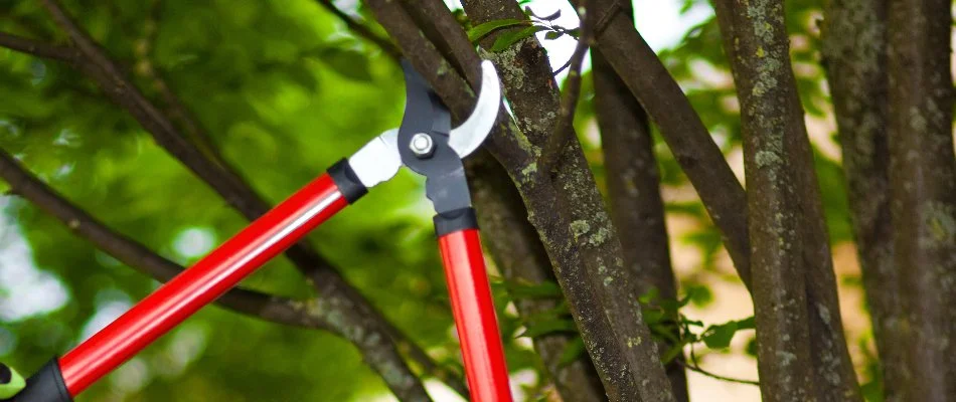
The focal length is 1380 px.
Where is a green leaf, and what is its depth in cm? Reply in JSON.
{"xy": [492, 27], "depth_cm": 99.1}
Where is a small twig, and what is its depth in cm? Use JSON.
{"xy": [709, 374], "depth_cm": 125.8}
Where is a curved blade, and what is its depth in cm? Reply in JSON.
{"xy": [479, 115], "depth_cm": 94.8}
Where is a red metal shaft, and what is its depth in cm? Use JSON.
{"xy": [200, 282], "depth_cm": 100.5}
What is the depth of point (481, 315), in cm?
95.0
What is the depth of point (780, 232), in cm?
111.3
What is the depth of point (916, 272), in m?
1.360
